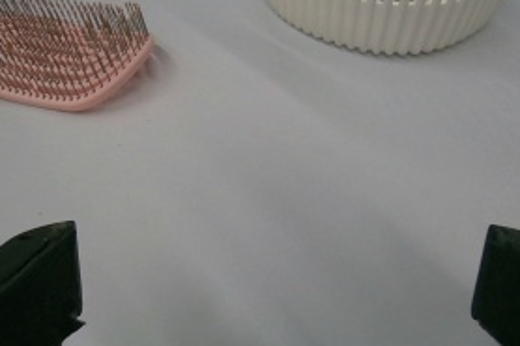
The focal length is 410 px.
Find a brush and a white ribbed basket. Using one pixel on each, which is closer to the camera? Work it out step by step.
Brush: at (55, 49), depth ≈ 24.2 cm
White ribbed basket: at (386, 17), depth ≈ 21.0 cm
Depths: 21.0 < 24.2
Closer: white ribbed basket
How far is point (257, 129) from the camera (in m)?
0.208
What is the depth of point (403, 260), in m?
0.160
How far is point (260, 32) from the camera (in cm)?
25.6
